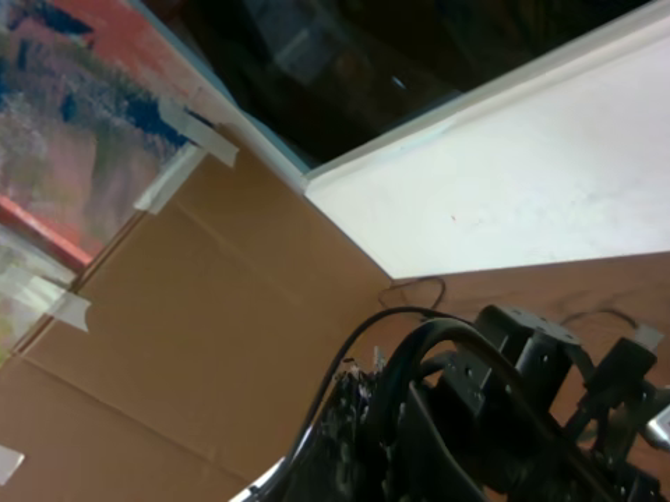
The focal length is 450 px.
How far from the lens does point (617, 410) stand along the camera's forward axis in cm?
31.1

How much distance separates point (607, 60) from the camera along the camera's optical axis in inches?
20.83

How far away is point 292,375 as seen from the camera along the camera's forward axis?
3.545 ft

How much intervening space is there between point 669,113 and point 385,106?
46.3cm

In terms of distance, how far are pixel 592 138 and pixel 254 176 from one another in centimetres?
73.0

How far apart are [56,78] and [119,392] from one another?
2.020ft

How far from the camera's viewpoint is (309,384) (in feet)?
3.614

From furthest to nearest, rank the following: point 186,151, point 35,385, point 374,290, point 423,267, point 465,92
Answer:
point 374,290 → point 423,267 → point 186,151 → point 35,385 → point 465,92

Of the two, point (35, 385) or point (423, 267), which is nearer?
point (35, 385)

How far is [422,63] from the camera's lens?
29.07 inches

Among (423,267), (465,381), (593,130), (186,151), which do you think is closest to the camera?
(465,381)

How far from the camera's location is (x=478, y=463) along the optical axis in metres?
0.286

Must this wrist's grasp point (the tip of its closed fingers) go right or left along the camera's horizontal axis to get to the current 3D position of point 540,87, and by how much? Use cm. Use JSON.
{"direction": "right", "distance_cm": 27.7}

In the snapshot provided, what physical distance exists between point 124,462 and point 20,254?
0.427 metres

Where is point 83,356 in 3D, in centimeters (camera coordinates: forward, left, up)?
(86.1, 46.2, -19.4)

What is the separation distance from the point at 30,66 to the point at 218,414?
0.775 meters

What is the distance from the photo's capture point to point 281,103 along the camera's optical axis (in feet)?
3.373

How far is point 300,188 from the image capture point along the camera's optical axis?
1154mm

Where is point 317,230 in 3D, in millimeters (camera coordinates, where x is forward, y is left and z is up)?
(1169, 42, 52)

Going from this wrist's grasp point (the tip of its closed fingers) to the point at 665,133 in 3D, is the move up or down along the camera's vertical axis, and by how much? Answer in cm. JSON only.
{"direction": "up", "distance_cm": 18.7}

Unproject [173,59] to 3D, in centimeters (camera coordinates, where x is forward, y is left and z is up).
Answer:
(102.4, 35.6, 42.7)

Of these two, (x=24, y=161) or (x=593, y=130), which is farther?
(x=24, y=161)

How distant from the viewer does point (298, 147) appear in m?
1.125

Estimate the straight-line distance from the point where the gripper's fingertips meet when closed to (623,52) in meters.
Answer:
0.602

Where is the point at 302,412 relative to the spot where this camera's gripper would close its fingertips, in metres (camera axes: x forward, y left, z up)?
(0.988, 0.081, -0.348)

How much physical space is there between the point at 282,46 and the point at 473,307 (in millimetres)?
658
